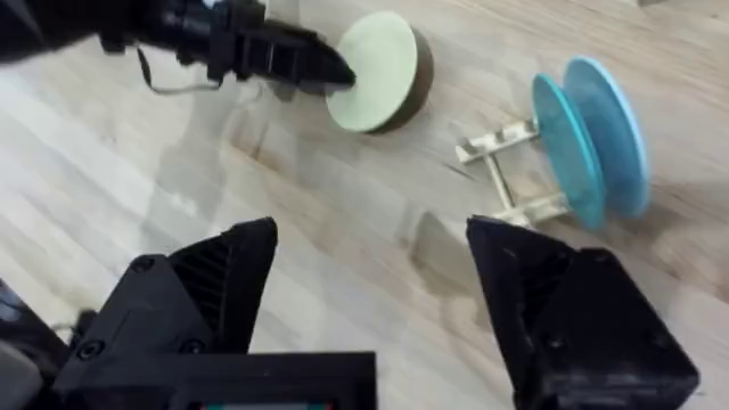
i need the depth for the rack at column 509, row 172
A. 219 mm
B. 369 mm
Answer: B.
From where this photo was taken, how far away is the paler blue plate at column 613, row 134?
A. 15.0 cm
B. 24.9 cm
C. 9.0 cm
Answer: B.
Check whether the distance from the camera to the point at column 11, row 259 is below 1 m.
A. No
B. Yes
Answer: B.
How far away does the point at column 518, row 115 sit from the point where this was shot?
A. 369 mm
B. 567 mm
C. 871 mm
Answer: A.
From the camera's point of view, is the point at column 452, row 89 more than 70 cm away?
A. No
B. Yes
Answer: A.
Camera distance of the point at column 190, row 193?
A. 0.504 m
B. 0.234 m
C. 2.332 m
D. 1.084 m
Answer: A.
